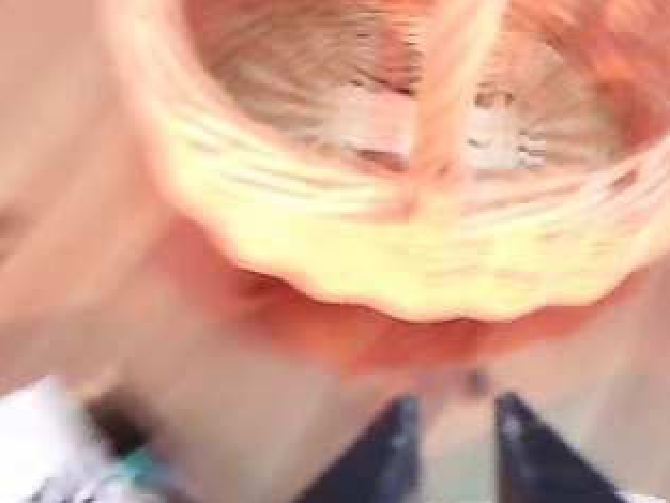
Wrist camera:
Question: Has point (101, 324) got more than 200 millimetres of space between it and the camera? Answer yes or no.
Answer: yes

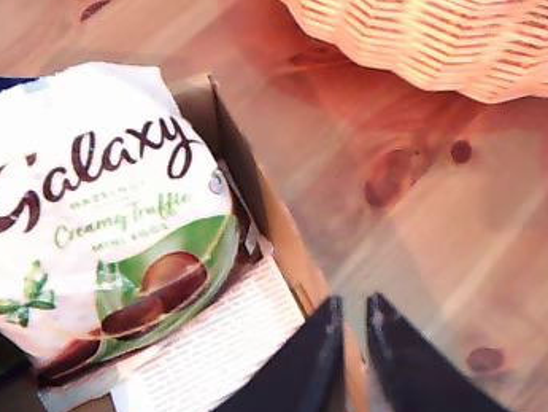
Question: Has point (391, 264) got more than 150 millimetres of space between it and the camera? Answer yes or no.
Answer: yes

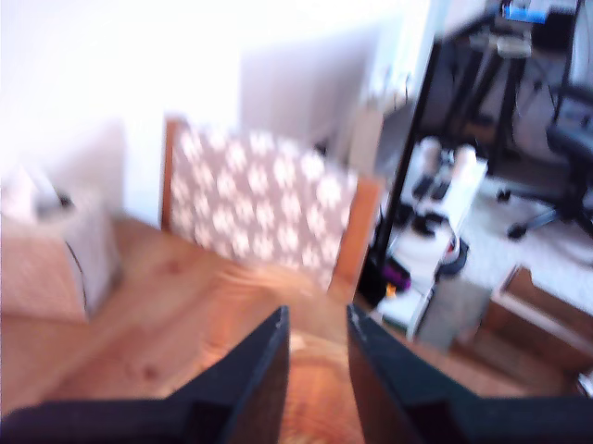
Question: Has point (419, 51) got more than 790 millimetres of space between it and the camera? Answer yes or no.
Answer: yes

